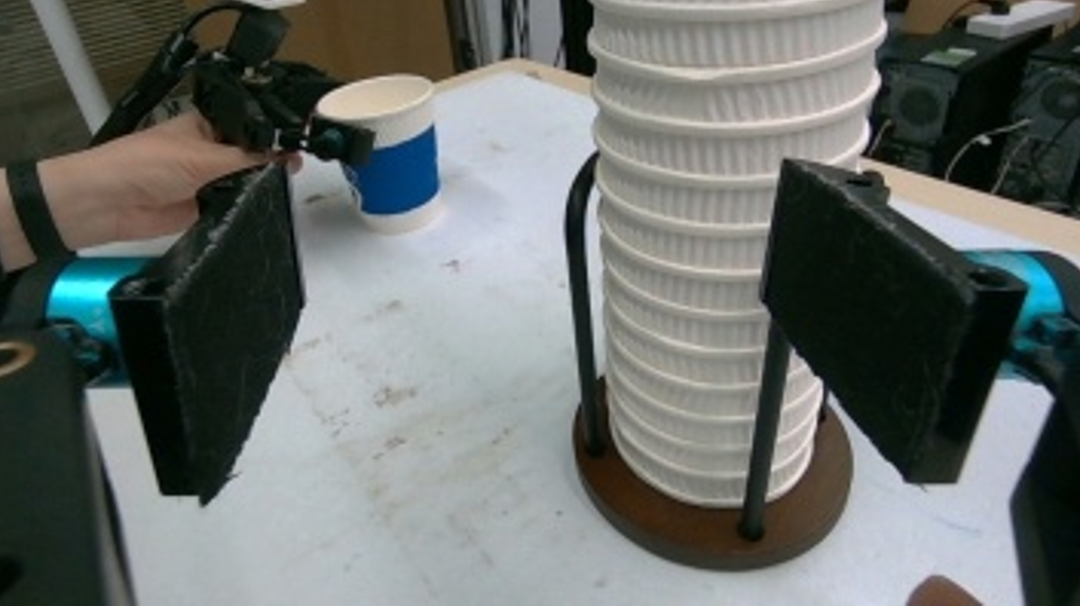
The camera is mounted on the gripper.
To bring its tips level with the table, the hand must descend 0.16 m.
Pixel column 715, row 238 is 0.12 m above the table.
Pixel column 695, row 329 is 0.09 m above the table.
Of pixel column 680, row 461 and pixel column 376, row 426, pixel column 680, row 461 is higher.
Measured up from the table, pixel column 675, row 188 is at 0.14 m.
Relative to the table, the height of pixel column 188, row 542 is 0.00 m.
